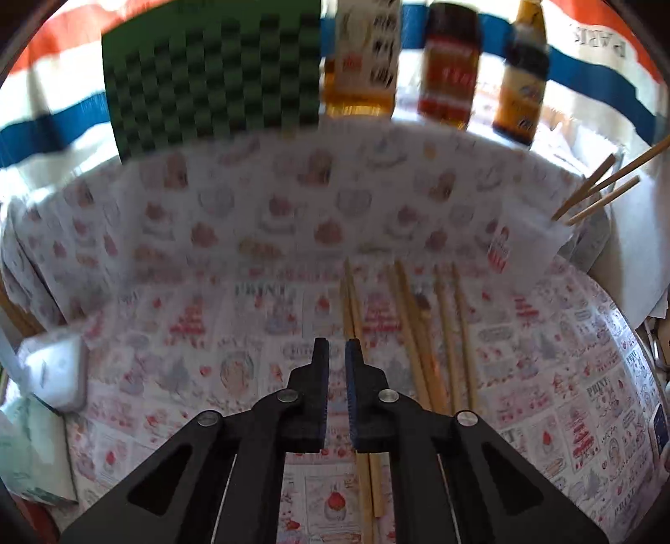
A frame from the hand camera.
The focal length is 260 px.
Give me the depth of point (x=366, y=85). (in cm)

18.3 centimeters

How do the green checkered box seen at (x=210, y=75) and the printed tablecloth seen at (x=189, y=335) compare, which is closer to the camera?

the green checkered box

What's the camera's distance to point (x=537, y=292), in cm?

24.9 centimeters

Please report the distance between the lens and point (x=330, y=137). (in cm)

19.3 centimeters

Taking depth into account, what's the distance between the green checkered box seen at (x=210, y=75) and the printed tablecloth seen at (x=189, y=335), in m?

0.210 meters

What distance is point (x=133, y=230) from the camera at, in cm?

21.1 centimeters

